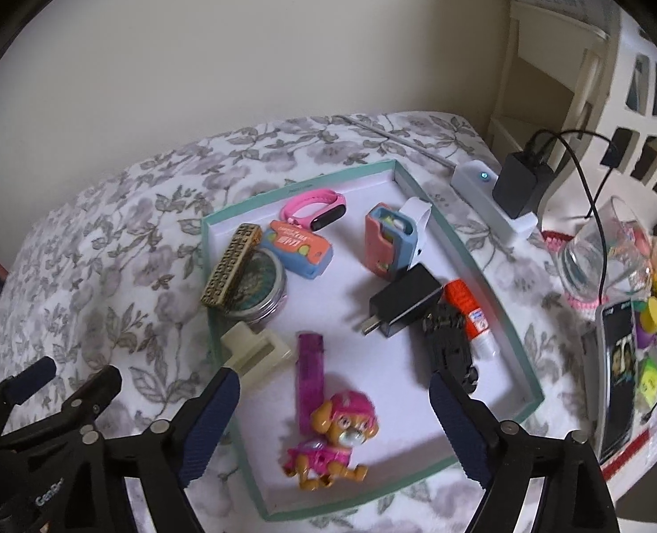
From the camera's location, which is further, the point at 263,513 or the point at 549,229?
the point at 549,229

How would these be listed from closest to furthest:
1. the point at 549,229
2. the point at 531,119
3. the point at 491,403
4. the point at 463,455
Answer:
the point at 463,455, the point at 491,403, the point at 549,229, the point at 531,119

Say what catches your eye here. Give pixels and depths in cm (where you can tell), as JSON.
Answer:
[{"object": "round tin", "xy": [261, 289], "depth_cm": 21.5}, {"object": "purple lighter", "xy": [310, 373], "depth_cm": 19.4}, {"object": "phone", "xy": [615, 382]}, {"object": "gold bar", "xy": [230, 265], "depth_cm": 20.8}, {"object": "floral bedspread", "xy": [106, 267], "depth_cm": 30.2}, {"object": "power strip", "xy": [487, 198], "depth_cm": 25.9}]

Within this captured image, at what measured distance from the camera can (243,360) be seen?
193 mm

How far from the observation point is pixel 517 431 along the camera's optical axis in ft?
0.188

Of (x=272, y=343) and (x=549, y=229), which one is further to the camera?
(x=549, y=229)

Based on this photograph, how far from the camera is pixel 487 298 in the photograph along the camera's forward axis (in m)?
0.204

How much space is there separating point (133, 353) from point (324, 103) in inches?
18.67

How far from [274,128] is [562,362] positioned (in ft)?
1.692

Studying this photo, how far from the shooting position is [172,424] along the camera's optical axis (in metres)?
0.065

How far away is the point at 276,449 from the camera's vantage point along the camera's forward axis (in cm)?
17.1

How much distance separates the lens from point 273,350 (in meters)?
0.195

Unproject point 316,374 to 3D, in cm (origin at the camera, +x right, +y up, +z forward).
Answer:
(-0.9, -8.1, 19.4)

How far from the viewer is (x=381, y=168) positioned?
30.1 centimetres

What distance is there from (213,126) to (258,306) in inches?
16.15

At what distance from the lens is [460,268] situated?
0.236m

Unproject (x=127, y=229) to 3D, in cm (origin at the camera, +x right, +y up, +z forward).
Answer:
(-30.8, 6.6, 33.6)

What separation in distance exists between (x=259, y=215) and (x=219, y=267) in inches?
4.21
